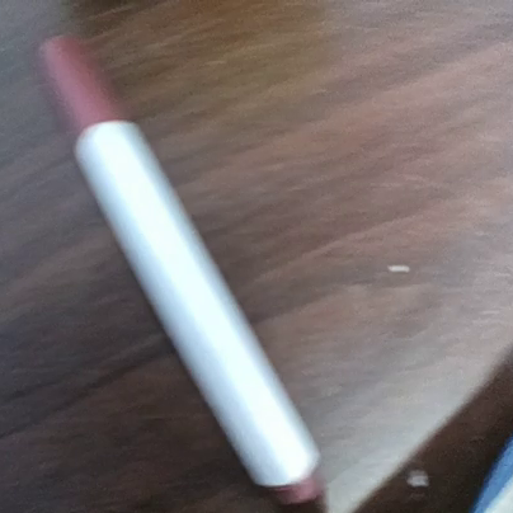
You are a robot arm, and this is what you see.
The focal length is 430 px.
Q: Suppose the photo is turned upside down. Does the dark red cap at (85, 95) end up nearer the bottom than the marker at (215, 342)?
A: yes
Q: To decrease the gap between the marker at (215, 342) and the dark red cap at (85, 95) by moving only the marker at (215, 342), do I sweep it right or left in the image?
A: left
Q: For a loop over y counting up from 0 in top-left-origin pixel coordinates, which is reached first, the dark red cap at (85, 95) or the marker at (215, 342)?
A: the dark red cap
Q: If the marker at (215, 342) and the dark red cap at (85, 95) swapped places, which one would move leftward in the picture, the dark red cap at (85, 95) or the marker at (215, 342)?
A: the marker
